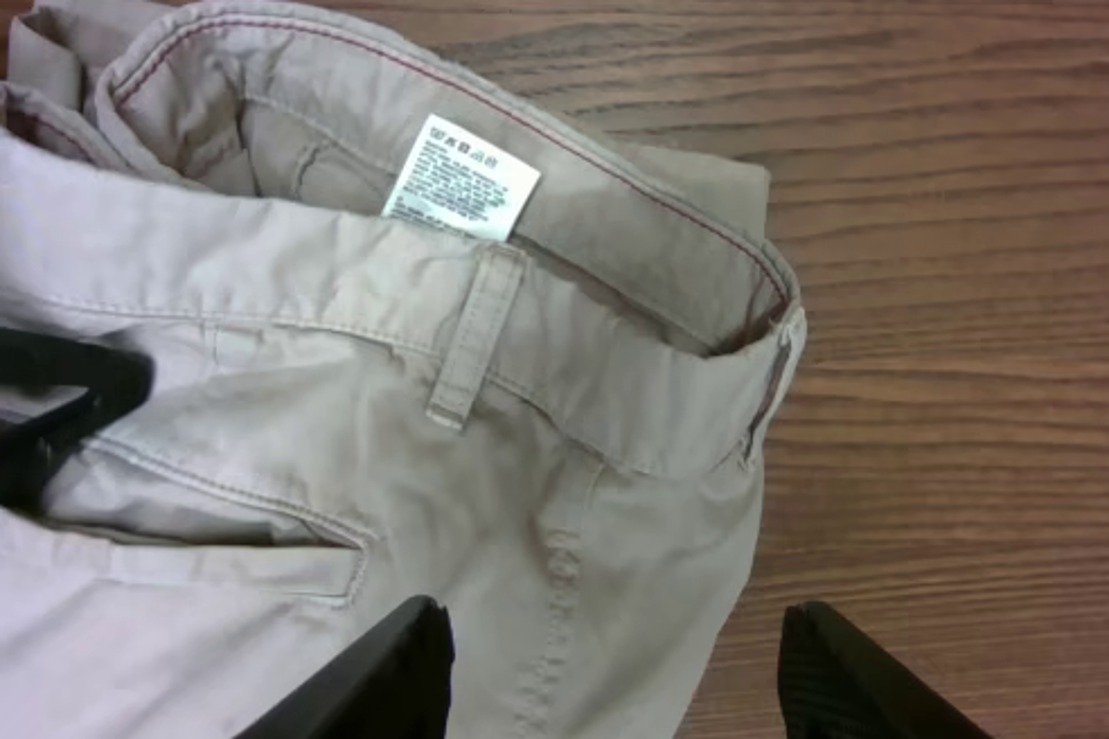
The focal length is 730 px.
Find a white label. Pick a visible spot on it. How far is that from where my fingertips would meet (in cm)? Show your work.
Where the fingertips would meet: pixel (611, 639), depth ~ 9.5 cm
White label: pixel (463, 183), depth ~ 23.2 cm
Ahead = object depth - fingertip depth = 23.2 - 9.5 = 13.7 cm
Right of the fingertips ~ -4.8 cm
Down from the fingertips ~ -9.4 cm
Total distance = sqrt(ahead**2 + right**2 + down**2) = sqrt(13.7**2 + (-4.8)**2 + (-9.4)**2) = 17.3 cm
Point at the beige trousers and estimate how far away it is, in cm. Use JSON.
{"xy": [350, 487], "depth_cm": 22.2}
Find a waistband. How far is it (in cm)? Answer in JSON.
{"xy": [573, 354], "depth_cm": 23.2}
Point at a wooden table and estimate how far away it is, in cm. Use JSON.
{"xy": [981, 104], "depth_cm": 26.3}
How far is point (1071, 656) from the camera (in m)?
0.296
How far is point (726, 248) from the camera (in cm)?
24.8
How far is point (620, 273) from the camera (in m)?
0.246
